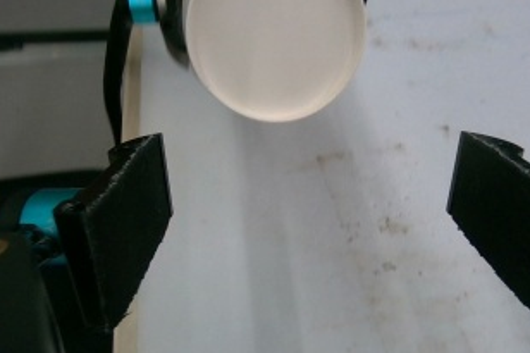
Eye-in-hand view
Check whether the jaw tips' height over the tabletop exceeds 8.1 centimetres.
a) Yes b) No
a) Yes
